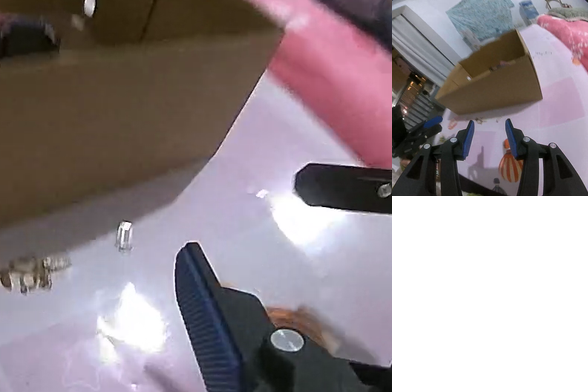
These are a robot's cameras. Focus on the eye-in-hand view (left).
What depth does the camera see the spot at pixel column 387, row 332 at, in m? ~0.30 m.
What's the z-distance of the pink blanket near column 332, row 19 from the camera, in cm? ~65 cm.
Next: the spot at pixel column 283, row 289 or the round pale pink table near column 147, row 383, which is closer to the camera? The round pale pink table near column 147, row 383.
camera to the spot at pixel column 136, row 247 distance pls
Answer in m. ~0.26 m.
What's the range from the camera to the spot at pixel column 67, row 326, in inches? ~8 in.
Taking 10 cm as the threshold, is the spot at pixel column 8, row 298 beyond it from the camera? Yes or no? Yes.
